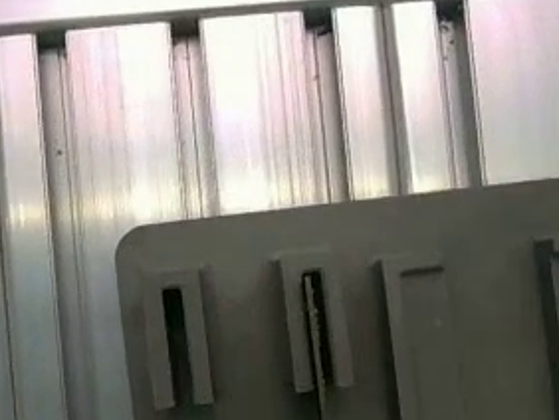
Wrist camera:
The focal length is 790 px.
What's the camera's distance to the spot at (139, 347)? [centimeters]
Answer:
About 21.9 centimeters from the camera.
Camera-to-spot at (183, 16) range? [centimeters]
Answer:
I'd say 23.9 centimeters.
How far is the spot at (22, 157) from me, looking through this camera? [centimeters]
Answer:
Roughly 23.1 centimeters.
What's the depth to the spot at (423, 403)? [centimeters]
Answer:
The spot at (423, 403) sits about 21.2 centimeters away.
